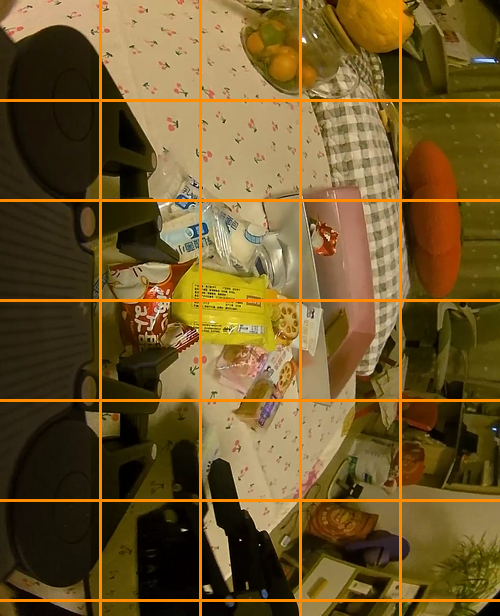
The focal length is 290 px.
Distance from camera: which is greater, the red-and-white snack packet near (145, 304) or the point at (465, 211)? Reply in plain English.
The farther one is the point at (465, 211).
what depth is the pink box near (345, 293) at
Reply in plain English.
Depth: 452 mm.
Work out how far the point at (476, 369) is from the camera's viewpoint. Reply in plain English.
1642 mm, roughly.
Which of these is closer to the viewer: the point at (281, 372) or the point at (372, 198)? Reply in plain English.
The closer one is the point at (281, 372).
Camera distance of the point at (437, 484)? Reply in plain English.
Roughly 1300 mm from the viewpoint.
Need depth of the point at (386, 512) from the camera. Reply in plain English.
I'd say 1245 mm.
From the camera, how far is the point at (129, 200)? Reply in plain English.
78 mm or so.
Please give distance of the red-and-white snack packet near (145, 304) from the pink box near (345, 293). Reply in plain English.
I get 383 mm.
